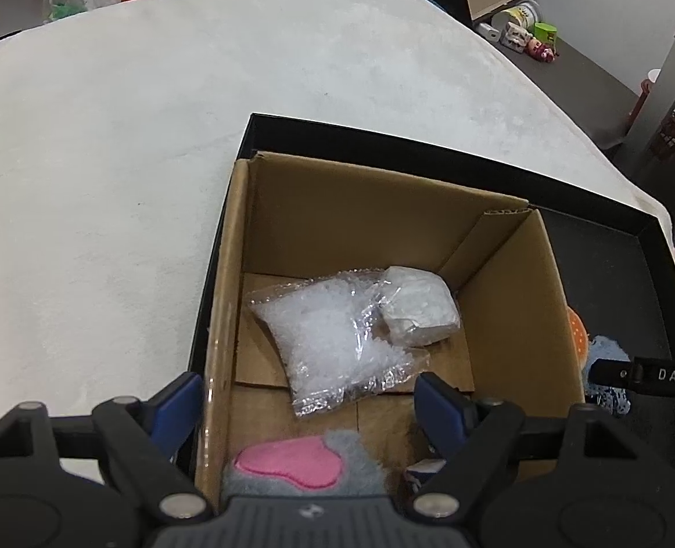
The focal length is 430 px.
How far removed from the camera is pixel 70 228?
26.2 centimetres

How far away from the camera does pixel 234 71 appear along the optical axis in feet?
1.289

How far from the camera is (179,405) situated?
0.379 ft

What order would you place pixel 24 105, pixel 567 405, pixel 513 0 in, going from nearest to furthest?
pixel 567 405 → pixel 24 105 → pixel 513 0

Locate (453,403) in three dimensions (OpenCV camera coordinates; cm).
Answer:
(3.3, 3.6, 11.4)

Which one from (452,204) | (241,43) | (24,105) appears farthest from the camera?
(241,43)

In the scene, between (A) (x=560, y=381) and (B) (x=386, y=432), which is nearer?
(A) (x=560, y=381)

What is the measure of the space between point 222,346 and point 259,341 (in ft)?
0.288

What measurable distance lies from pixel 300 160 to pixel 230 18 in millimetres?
390

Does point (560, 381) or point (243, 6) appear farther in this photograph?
point (243, 6)

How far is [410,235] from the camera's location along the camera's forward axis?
0.758ft

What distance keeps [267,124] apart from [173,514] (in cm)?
29.2

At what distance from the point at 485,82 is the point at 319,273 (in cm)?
38.0

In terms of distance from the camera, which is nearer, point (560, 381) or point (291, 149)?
point (560, 381)

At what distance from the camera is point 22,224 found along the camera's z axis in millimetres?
255

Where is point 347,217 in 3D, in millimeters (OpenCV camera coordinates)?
(5, -29, 218)

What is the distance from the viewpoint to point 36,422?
0.244 feet

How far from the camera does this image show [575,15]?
0.764 metres

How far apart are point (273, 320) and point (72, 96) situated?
0.321 meters

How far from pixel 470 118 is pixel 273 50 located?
0.227 metres

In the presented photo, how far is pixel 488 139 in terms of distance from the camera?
41.4cm

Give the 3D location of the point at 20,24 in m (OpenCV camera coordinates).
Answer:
(-1.185, -0.959, 1.098)

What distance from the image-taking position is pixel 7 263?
23.6 centimetres
